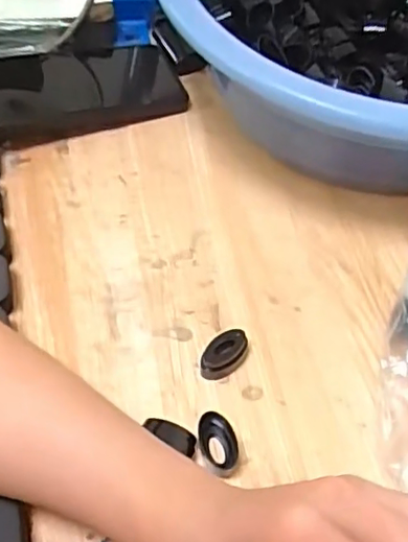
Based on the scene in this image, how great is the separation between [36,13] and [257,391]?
35.8 cm

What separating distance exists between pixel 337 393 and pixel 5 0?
0.411 meters

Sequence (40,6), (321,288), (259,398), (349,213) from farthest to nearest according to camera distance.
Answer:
1. (40,6)
2. (349,213)
3. (321,288)
4. (259,398)

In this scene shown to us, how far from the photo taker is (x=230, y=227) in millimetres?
431

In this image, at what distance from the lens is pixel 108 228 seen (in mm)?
430

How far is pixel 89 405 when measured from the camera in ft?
0.912

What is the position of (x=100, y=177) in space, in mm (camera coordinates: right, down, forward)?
(-74, -67, 456)

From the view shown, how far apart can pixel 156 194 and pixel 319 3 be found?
0.221 metres

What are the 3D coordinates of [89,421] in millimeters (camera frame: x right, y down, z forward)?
(-50, 67, 266)

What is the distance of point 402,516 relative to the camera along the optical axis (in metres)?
0.193

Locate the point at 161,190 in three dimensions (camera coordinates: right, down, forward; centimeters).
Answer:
(-3.0, -5.9, 45.8)

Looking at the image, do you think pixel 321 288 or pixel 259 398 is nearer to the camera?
pixel 259 398

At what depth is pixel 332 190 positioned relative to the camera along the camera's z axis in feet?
1.497

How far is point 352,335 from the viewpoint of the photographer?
384mm

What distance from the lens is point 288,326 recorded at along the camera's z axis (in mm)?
385

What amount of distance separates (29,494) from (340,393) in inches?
7.27

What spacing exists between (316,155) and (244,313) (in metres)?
0.132

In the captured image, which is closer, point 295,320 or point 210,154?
point 295,320

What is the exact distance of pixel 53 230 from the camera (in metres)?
0.426

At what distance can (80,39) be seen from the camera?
515 mm

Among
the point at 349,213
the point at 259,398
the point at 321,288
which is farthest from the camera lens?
the point at 349,213

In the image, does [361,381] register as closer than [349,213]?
Yes

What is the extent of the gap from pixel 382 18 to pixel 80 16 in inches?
9.84
